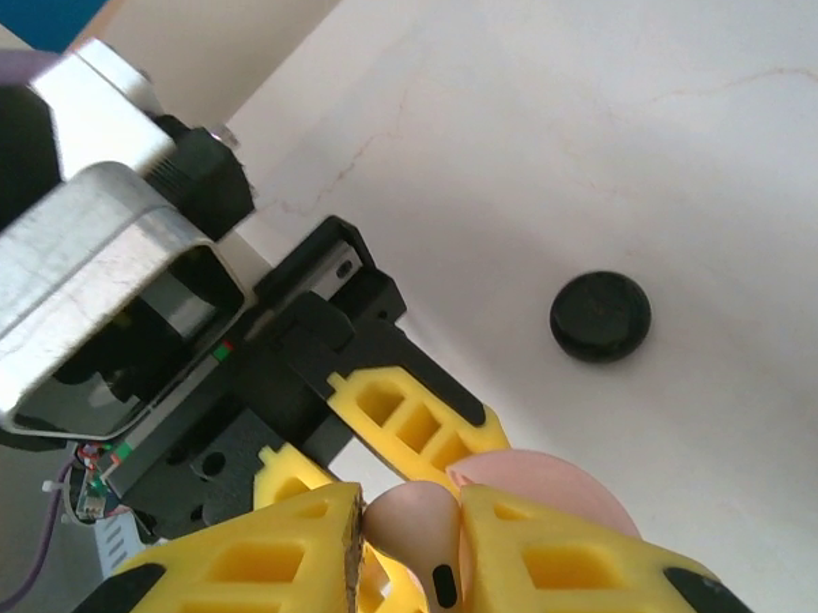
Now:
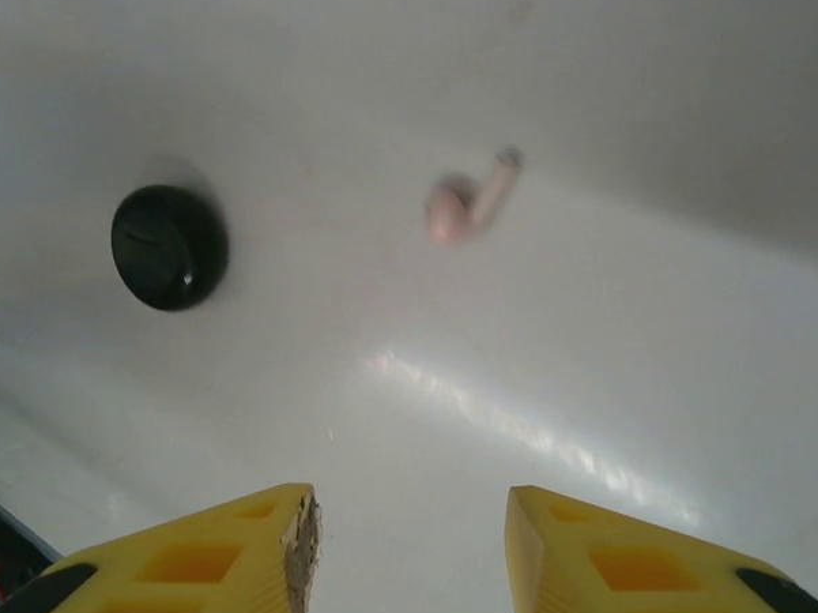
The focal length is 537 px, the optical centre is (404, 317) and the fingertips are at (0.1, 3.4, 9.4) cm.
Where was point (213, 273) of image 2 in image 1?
[625, 349]
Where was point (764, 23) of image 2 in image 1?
out of view
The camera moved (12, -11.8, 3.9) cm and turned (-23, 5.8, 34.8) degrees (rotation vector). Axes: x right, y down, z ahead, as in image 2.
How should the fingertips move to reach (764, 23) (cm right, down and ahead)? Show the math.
In image 1: out of view, so can't triangulate
Depth ≈ 11.9 cm
Right of the camera = (x − centre x) × depth / focal length = (764 − 404) × 11.9 / 537 = 8.0 cm
Down from the camera = (y − centre y) × depth / focal length = (23 − 317) × 11.9 / 537 = -6.5 cm
Offset = (right, down, depth) − fingertips = (8.0, -6.5, 11.9) − (0.1, 3.4, 9.4) = (7.9, -9.9, 2.5) cm
Between the fingers? no
